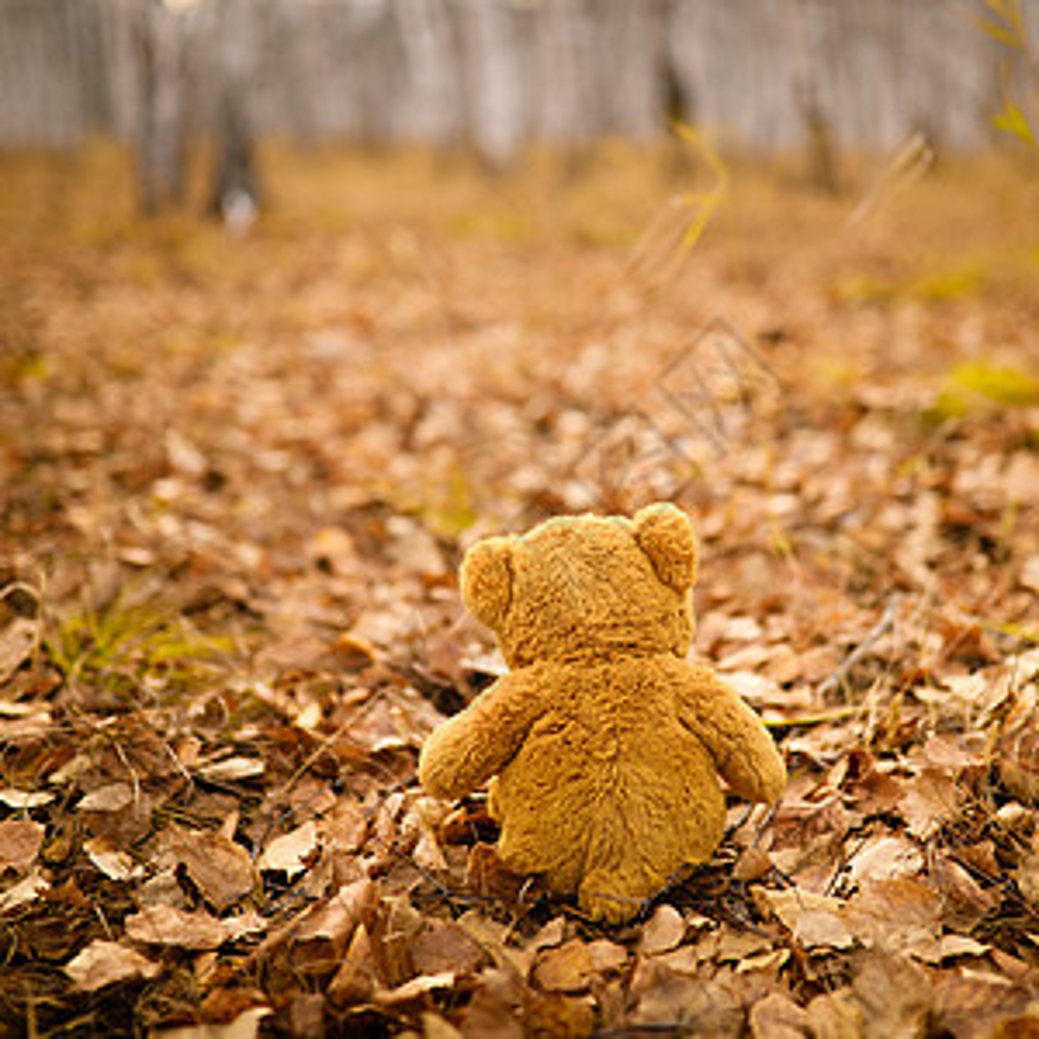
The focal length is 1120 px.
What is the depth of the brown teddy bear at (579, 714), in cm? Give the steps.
Endpoints: (605, 515), (607, 923)
Real span ≈ 24.7 cm
Span in the image = sqrt((607 - 605)^2 + (923 - 515)^2) = 408 px
Depth = focal length * real span / span in the image = 1120 * 24.7 / 408 = 67.8 cm
